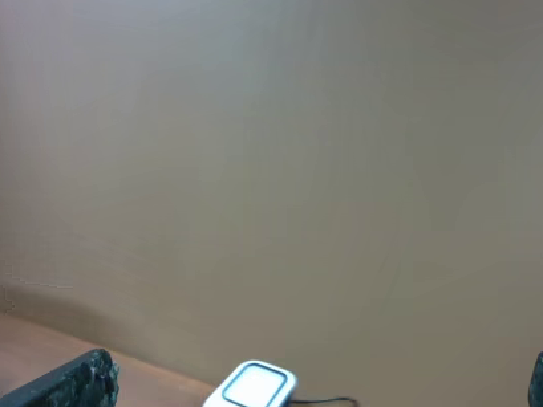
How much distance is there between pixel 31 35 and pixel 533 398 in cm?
104.9

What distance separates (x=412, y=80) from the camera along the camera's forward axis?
620 mm

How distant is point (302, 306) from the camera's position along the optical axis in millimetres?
687

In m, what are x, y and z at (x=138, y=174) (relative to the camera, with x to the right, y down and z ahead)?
(-0.235, -0.052, 0.812)

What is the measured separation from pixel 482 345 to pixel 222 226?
44.8 centimetres

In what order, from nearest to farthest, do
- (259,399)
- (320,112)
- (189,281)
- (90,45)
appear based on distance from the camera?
(259,399) < (320,112) < (189,281) < (90,45)

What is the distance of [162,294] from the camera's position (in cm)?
79.0

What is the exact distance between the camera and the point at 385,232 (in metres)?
0.634

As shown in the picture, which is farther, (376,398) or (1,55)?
(1,55)

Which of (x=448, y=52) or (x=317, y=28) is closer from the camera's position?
(x=448, y=52)

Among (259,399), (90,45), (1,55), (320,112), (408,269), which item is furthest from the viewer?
(1,55)

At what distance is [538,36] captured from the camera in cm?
55.1

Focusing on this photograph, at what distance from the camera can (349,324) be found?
2.150 feet

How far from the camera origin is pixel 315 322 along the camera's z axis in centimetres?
67.8

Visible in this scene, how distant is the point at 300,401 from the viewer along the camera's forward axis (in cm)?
68.5

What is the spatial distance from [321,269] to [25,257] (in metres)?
0.616

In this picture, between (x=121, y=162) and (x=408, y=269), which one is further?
(x=121, y=162)

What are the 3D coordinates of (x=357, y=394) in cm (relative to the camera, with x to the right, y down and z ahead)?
(13.4, 29.7, 64.9)

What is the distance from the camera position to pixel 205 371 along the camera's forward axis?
755 millimetres

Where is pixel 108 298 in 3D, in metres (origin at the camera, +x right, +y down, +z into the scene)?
(-0.300, 0.179, 0.837)

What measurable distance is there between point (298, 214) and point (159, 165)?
0.897ft

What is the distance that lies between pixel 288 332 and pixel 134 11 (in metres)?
0.633

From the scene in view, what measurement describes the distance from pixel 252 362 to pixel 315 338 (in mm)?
105
